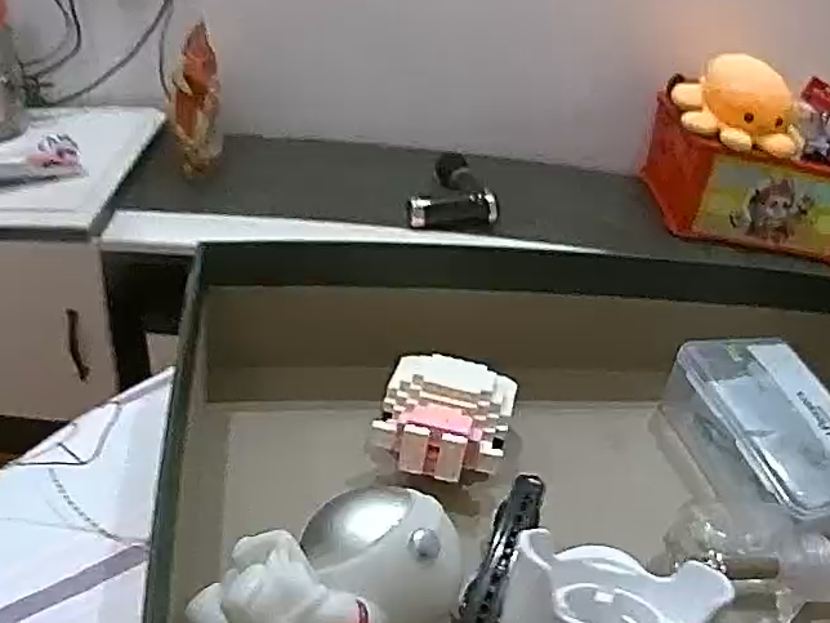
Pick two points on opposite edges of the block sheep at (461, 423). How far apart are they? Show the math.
Physical span ≈ 4.3 cm
Edges: (380, 407), (507, 433)
Span in pixels = √((507 − 380)² + (433 − 407)²) = 130 px
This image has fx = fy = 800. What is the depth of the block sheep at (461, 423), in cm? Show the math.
Distance = focal length × physical span ÷ span in pixels = 800 × 4.3 ÷ 130 = 26.5 cm
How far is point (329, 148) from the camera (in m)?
1.200
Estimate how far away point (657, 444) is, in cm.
29.2
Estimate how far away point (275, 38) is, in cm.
112.3
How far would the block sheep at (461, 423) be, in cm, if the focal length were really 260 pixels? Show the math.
Distance = focal length × physical span ÷ span in pixels = 260 × 4.3 ÷ 130 = 8.6 cm
